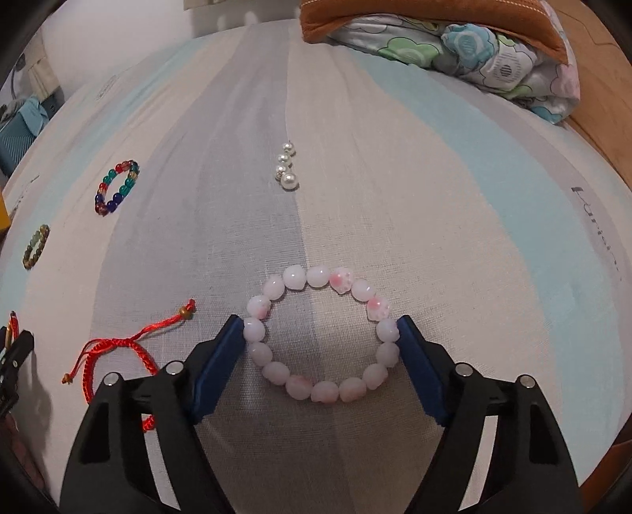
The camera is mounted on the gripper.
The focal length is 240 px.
(1) Relative to the camera, is the spot at pixel [459, 259] farther off than the spot at pixel [251, 396]? Reply YES or NO.
Solution: YES
(2) Range to the spot at pixel [226, 134] (cm)?
Solution: 20.1 cm
(3) What's the difference between how far the spot at pixel [254, 63] is and how far the spot at pixel [348, 141] is from the camera (cm)?
Solution: 16.6 cm
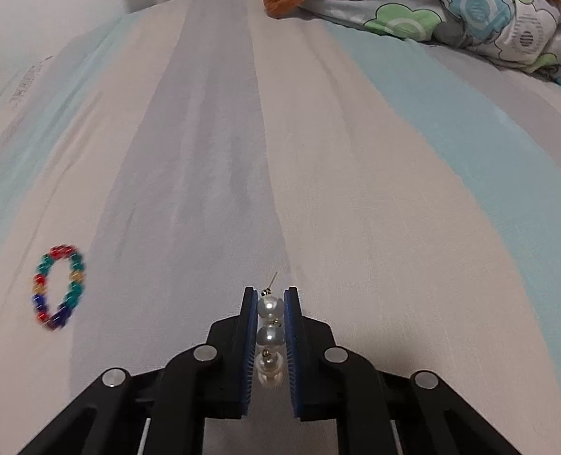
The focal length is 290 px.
(4) Relative to the camera, is the spot at pixel [210, 452] farther off than the spot at pixel [376, 98]? Reply YES or NO.
Solution: NO
(5) Range to the spot at pixel [481, 262] (cm)?
Solution: 16.0 cm
(6) What's the difference between how far the spot at pixel [142, 29] is and how far the spot at pixel [290, 307] is from the camera (cm)?
Solution: 44.7 cm
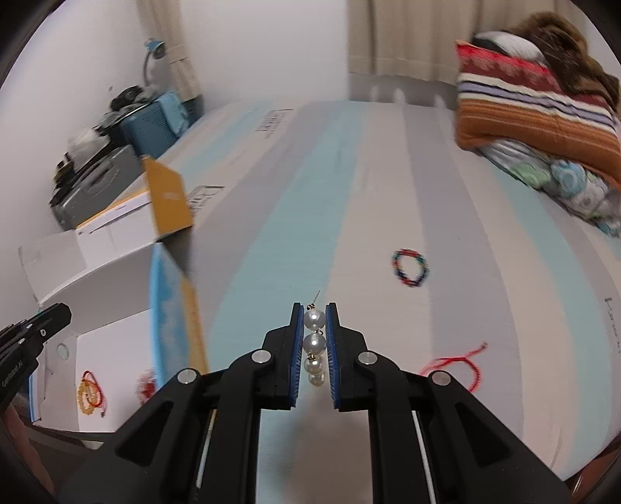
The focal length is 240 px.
(7) Relative to the camera, is the spot at pixel [336, 441] farther off than the spot at pixel [201, 254]? Reply YES or NO.
Solution: NO
(8) Range to the spot at pixel [377, 254] (cm)?
Solution: 38.3 cm
